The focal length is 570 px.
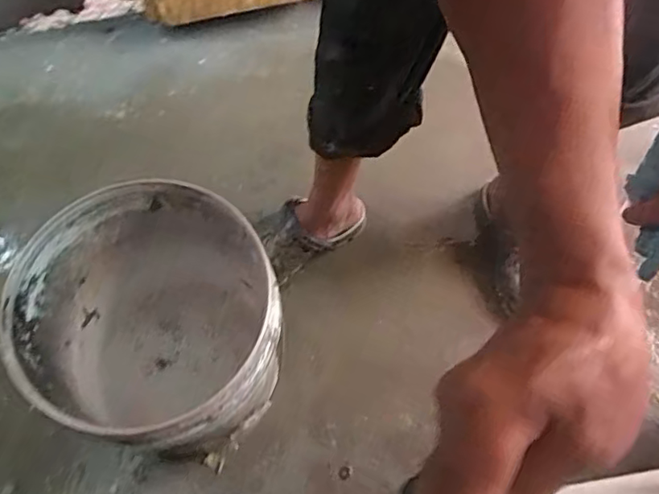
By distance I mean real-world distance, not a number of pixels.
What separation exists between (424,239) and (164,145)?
0.532m

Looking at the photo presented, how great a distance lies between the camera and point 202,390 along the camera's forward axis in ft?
2.703

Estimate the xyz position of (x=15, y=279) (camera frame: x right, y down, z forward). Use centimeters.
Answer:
(-35.7, 3.7, 63.3)

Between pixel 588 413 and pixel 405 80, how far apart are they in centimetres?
58.4

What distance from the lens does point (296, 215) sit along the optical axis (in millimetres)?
919

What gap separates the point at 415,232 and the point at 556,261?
2.512 ft

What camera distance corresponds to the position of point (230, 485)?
840 mm

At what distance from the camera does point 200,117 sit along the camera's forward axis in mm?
1126

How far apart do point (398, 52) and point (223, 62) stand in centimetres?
57.6

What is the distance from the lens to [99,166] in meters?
1.110

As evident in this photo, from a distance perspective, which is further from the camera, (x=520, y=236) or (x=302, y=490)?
(x=302, y=490)

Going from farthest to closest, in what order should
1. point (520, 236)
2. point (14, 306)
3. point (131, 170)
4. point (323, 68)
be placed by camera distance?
1. point (131, 170)
2. point (323, 68)
3. point (14, 306)
4. point (520, 236)

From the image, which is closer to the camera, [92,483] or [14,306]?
[14,306]

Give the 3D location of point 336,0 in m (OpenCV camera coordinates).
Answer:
(0.008, -0.276, 0.639)

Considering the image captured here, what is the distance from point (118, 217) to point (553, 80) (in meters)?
0.589

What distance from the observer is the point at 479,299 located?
924 millimetres

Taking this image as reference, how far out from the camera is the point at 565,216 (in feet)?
0.858

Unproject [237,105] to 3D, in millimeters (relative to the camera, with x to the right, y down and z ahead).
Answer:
(-184, -283, 1135)

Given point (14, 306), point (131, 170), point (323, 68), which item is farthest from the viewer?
point (131, 170)

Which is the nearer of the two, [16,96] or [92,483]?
[92,483]

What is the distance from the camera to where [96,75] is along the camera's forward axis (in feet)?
3.895

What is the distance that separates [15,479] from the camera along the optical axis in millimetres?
835

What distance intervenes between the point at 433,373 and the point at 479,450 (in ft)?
2.243
